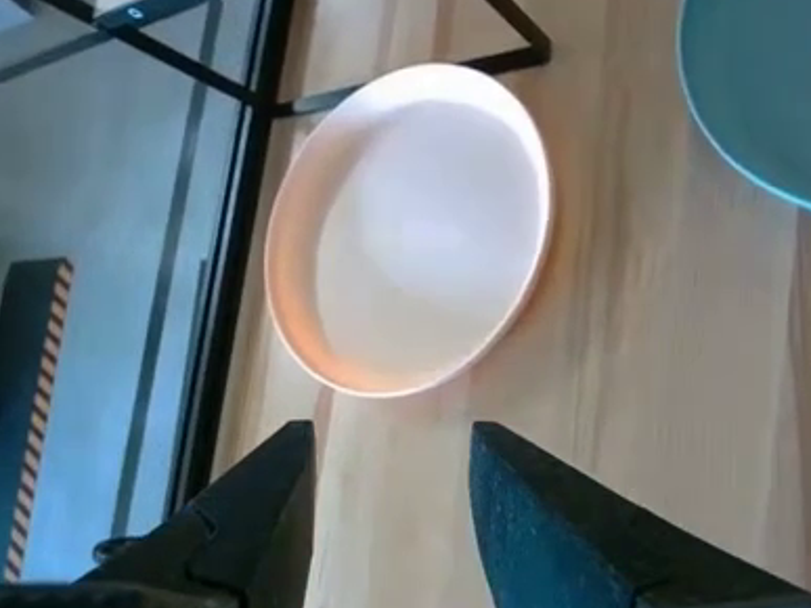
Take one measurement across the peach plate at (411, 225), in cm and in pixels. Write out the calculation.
Physical size: about 18.4 cm
Opposite edges: (364, 394), (453, 66)
Size in pixels = sqrt((453 - 364)^2 + (394 - 66)^2) = 340 px
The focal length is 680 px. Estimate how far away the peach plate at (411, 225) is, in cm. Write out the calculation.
Depth = focal length * physical size / size in pixels = 680 * 18.4 / 340 = 36.8 cm
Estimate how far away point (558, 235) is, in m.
0.33
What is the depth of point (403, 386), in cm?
35.9
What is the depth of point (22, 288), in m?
2.64
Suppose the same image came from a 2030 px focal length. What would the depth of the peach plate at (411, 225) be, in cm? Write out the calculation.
Depth = focal length * physical size / size in pixels = 2030 * 18.4 / 340 = 109.9 cm
